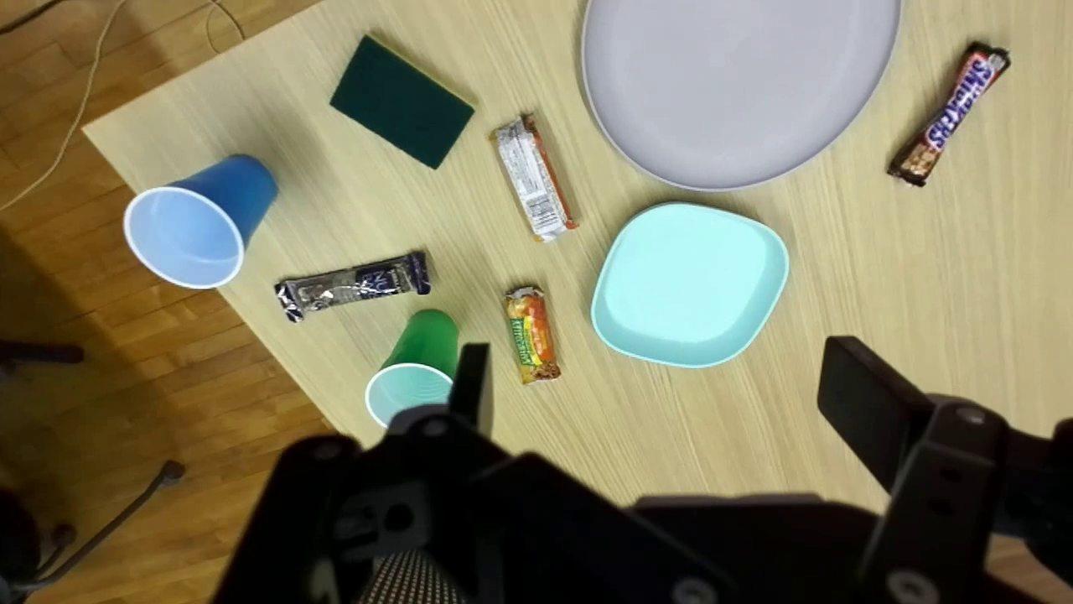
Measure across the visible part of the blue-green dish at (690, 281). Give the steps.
Physical span: about 18.6 cm
Edges: (603, 261), (772, 311)
Span in the image = sqrt((772 - 603)^2 + (311 - 261)^2) = 176 px
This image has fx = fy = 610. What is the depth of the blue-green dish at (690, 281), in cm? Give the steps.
Depth = focal length * physical span / span in the image = 610 * 18.6 / 176 = 64.5 cm
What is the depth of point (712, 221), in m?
0.617
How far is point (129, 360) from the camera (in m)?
1.620
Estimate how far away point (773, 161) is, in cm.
57.8
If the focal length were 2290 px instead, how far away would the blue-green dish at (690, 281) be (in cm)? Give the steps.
Depth = focal length * physical span / span in the image = 2290 * 18.6 / 176 = 242.0 cm
